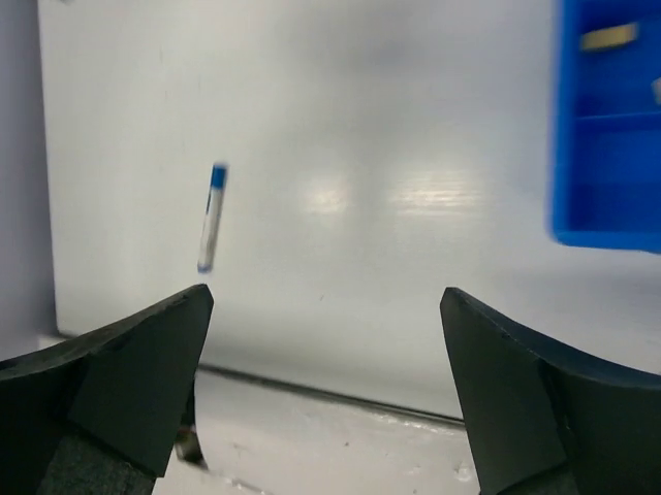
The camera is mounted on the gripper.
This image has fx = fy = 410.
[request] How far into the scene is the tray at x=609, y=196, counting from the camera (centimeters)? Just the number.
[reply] 33.2
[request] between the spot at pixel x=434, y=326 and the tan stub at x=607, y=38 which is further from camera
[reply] spot at pixel x=434, y=326
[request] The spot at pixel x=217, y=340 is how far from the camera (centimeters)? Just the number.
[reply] 54.7
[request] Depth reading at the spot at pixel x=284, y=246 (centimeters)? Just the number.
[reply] 48.5
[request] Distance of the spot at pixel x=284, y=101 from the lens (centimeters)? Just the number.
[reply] 47.1
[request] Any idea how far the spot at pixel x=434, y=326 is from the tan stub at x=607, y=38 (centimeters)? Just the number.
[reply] 28.5
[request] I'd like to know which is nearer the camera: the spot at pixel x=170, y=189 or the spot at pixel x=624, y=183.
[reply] spot at pixel x=624, y=183
